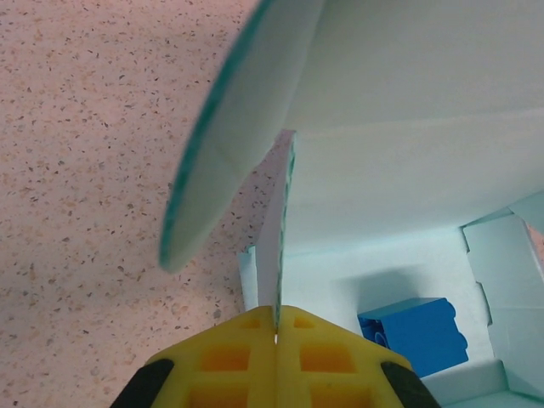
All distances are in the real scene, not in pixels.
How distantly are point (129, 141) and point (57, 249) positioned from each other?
7.9cm

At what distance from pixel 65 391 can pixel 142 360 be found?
3.8 cm

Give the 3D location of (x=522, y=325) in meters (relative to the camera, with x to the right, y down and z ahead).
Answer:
(0.142, 0.069, 0.185)

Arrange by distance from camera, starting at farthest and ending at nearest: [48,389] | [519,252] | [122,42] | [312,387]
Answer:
[122,42]
[519,252]
[48,389]
[312,387]

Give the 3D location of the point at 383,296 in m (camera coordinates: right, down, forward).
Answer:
(0.068, 0.056, 0.200)

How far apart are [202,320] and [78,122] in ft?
0.495

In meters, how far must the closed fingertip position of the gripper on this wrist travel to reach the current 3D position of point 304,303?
0.105

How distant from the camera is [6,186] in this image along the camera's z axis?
0.194 meters

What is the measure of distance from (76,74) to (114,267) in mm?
141

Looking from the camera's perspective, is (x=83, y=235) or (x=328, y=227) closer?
(x=328, y=227)

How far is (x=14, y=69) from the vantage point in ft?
0.729

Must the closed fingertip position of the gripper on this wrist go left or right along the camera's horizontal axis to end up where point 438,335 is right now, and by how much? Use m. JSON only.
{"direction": "right", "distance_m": 0.084}

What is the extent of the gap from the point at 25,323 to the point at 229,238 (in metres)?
0.115

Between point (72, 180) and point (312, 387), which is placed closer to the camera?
point (312, 387)

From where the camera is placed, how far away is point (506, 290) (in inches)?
7.59

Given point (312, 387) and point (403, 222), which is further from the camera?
point (403, 222)

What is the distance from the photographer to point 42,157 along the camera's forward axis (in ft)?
0.668

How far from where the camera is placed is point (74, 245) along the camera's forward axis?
189 millimetres

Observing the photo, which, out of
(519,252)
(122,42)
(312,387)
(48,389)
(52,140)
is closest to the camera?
(312,387)

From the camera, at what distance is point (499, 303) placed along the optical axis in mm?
197

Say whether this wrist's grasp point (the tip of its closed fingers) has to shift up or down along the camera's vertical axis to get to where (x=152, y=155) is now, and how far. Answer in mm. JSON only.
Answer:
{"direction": "up", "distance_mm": 66}

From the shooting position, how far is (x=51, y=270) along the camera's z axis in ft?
0.597

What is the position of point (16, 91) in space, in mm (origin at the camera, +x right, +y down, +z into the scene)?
(-169, -74, 216)

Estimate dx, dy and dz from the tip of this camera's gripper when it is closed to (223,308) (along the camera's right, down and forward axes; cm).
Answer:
(-2.9, 2.6, 9.7)

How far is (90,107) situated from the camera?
22.1 centimetres

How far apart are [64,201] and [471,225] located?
0.254 meters

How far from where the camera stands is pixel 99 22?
24.7 cm
